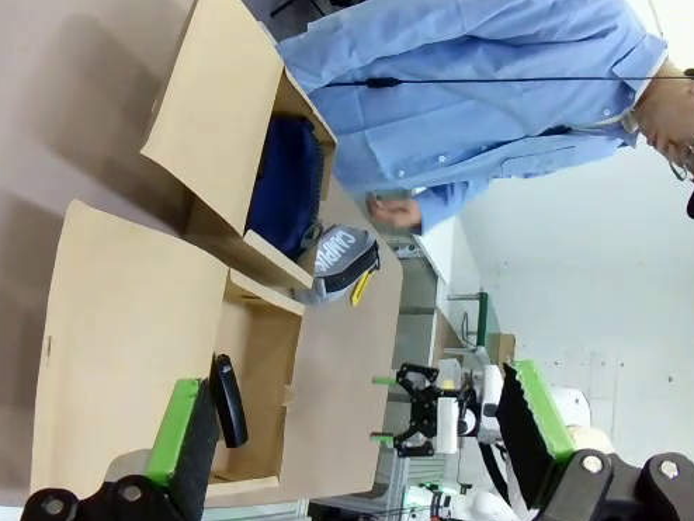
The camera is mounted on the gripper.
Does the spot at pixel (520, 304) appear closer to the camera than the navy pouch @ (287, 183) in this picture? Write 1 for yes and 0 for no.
0
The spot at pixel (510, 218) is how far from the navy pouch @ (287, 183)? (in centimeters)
Around 285 cm.
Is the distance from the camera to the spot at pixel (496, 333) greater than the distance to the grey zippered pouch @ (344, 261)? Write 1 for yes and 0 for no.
1
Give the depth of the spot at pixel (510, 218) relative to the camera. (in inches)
Around 130 in.
